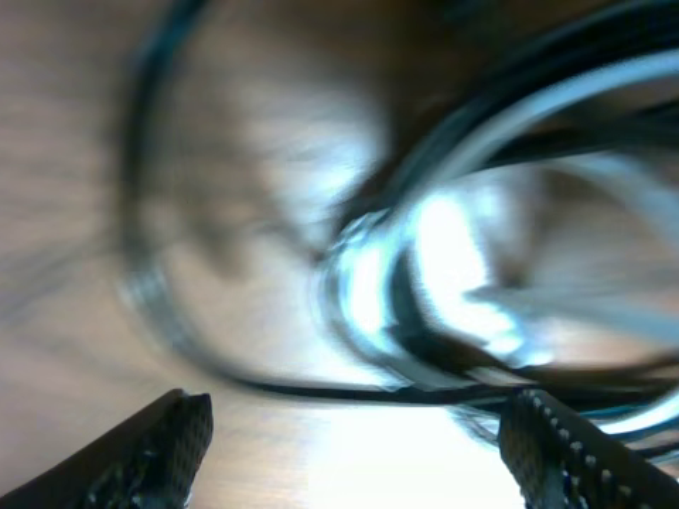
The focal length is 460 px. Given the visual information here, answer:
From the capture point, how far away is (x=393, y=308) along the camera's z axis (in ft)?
0.36

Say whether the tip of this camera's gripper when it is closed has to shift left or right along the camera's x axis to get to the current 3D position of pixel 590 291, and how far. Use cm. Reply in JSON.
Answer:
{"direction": "right", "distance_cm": 5.3}

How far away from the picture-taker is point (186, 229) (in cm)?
10.4

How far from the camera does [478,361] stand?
116 millimetres

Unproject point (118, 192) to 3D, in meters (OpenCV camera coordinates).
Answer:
(-0.048, -0.013, 0.100)

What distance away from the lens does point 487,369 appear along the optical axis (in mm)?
117

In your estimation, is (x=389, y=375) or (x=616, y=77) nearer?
(x=616, y=77)

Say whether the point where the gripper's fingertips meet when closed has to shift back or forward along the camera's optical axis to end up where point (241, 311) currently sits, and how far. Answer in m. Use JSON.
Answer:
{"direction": "forward", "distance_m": 0.022}

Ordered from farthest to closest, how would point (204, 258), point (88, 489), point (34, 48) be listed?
1. point (204, 258)
2. point (34, 48)
3. point (88, 489)

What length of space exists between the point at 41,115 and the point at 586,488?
0.12 m

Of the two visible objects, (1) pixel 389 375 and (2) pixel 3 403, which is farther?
(2) pixel 3 403

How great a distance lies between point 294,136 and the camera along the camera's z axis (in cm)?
8.7

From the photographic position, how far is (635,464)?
0.06 meters

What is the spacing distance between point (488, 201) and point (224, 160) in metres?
0.05

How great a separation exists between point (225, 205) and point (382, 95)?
1.59 inches

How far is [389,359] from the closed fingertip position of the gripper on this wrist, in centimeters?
2.8

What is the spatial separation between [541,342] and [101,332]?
0.382 ft

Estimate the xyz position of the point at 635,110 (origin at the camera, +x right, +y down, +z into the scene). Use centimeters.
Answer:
(5.1, -2.4, 7.6)

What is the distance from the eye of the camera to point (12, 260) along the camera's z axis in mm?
117

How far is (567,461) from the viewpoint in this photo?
0.240ft

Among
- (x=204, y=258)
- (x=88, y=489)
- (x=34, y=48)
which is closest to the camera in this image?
(x=88, y=489)

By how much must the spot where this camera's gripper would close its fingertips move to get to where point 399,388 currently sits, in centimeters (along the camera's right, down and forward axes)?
(1.4, 0.3, 3.1)

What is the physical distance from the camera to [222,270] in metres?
0.11

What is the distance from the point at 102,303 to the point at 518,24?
114 millimetres

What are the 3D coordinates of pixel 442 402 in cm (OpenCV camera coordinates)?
(2.9, 4.1, 12.7)

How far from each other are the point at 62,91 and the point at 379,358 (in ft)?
0.30

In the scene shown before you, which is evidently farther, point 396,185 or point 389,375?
point 389,375
